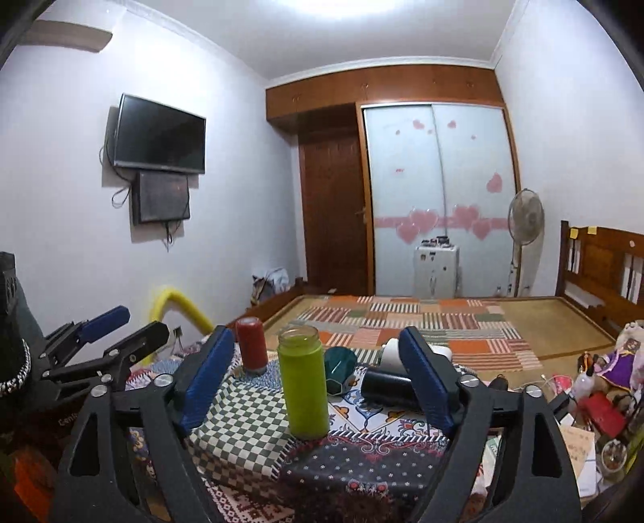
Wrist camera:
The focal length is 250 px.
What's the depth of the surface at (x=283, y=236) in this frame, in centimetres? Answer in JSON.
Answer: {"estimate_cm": 285.8}
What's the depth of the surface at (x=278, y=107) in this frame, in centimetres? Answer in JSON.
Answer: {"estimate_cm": 231.0}
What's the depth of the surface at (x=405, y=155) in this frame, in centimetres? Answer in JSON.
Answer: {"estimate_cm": 204.1}
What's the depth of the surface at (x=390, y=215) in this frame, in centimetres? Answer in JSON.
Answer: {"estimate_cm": 221.4}
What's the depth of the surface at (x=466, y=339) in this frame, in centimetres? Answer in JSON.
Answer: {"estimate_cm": 88.1}
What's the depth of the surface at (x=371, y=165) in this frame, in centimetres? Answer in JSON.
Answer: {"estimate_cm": 218.0}
